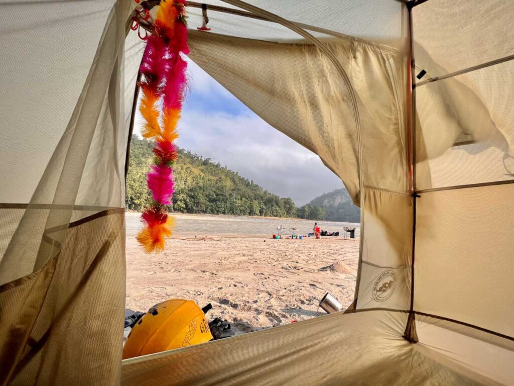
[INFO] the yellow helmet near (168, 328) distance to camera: 1.11 m.
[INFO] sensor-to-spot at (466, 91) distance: 1.29 m.
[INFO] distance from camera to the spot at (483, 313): 1.26 m.
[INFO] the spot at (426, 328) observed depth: 1.36 m.
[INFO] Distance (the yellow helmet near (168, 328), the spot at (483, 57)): 1.29 m.
